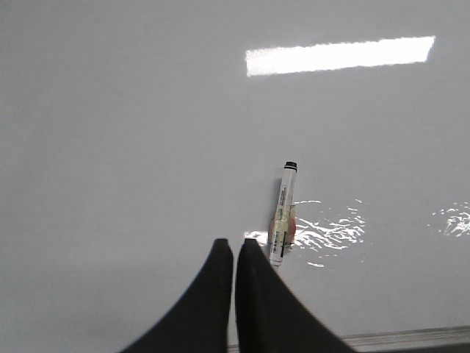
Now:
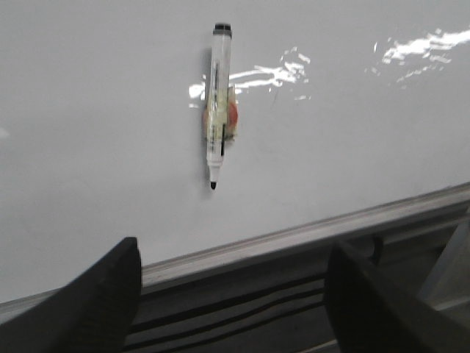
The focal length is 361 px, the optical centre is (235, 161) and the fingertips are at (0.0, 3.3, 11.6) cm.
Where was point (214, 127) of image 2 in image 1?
[278, 232]
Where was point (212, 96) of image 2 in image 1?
[279, 210]
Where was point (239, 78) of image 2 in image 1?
[302, 205]
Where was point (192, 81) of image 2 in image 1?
[265, 200]
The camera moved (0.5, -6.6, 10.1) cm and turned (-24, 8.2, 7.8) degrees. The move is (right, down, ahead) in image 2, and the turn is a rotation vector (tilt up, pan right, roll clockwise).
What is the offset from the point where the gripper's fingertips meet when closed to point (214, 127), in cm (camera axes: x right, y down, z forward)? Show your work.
Match in image 1: (278, 232)
Lens distortion: small
Without the rotation = (278, 232) rotated by (24, -8.2, -7.8) degrees = (224, 76)
Parallax in y = 76 − 127 = -51 px
Pixels from centre = 76 − 161 = -85 px
Depth = (focal length × move down − pixels from centre × move ahead) / parallax = (361 × (-6.6) − (-85) × 10.1) / (-51) = (-2382.6 − (-858.5)) / (-51) = -1524.1 / (-51) = 29.9 cm
Right of the camera = (x − centre x) × depth / focal length = (214 − 235) × 29.9 / 361 = -1.7 cm
Down from the camera = (y − centre y) × depth / focal length = (127 − 161) × 29.9 / 361 = -2.8 cm
Offset = (right, down, depth) − fingertips = (-1.7, -2.8, 29.9) − (0.0, 3.3, 11.6) = (-1.7, -6.1, 18.3) cm
Between the fingers? no
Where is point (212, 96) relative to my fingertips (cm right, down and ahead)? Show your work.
Match in image 1: (279, 210)
Lens distortion: small
Without the rotation = (279, 210) rotated by (24, -8.2, -7.8) degrees = (223, 53)
Parallax in y = 53 − 96 = -43 px
Pixels from centre = 53 − 161 = -108 px
Depth = (focal length × move down − pixels from centre × move ahead) / parallax = (361 × (-6.6) − (-108) × 10.1) / (-43) = (-2382.6 − (-1090.8)) / (-43) = -1291.8 / (-43) = 30.0 cm
Right of the camera = (x − centre x) × depth / focal length = (212 − 235) × 30.0 / 361 = -1.9 cm
Down from the camera = (y − centre y) × depth / focal length = (96 − 161) × 30.0 / 361 = -5.4 cm
Offset = (right, down, depth) − fingertips = (-1.9, -5.4, 30.0) − (0.0, 3.3, 11.6) = (-1.9, -8.7, 18.4) cm
Between the fingers? no
